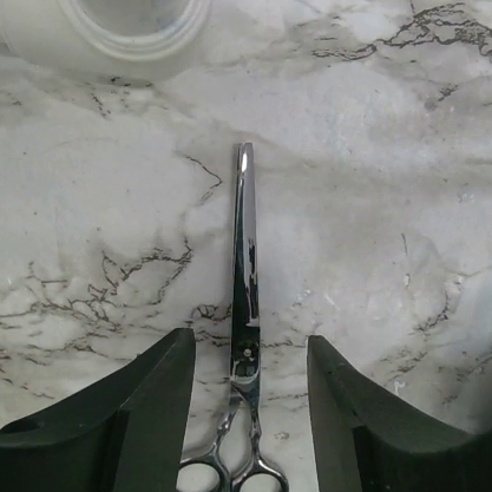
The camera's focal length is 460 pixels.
With the camera turning rightward, would whatever is at the centre of the current view leave the shot later or earlier than the white PVC pipe located at (133,30)? Later
If I add a logo on one half, which half makes it overlap the white PVC pipe located at (133,30), left or right? Left
